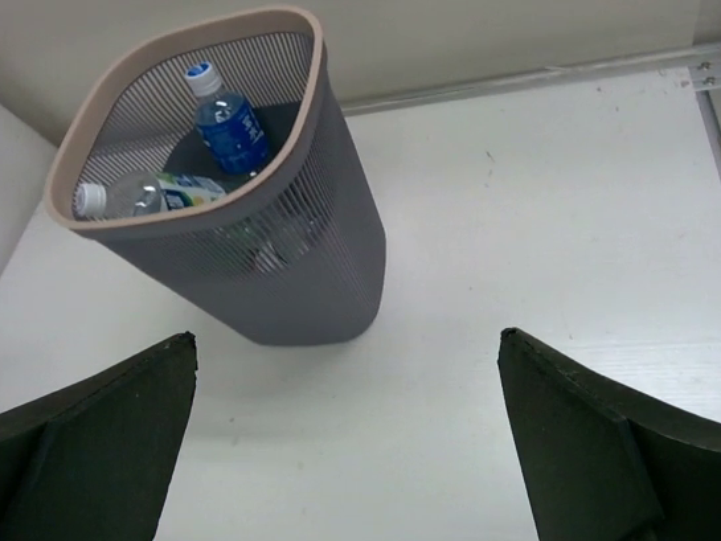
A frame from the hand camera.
the bin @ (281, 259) L/R of the jaws: left
end effector to the bin axial (cm): 21.7
